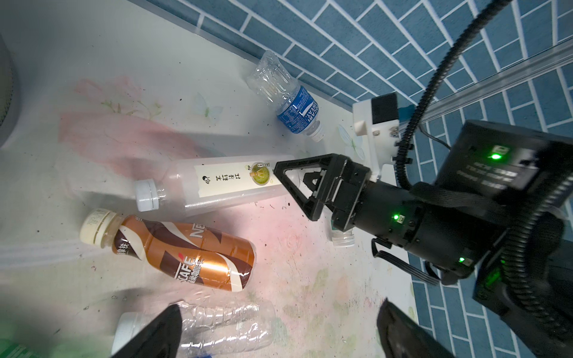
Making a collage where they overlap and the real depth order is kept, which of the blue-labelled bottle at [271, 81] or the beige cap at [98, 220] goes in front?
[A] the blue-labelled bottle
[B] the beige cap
B
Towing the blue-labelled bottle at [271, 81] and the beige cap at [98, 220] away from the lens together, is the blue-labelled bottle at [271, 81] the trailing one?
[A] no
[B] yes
A
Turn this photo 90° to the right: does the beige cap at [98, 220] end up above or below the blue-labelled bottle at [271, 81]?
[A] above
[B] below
A
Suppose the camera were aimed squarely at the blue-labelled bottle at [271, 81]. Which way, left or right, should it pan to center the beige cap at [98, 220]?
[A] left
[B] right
A
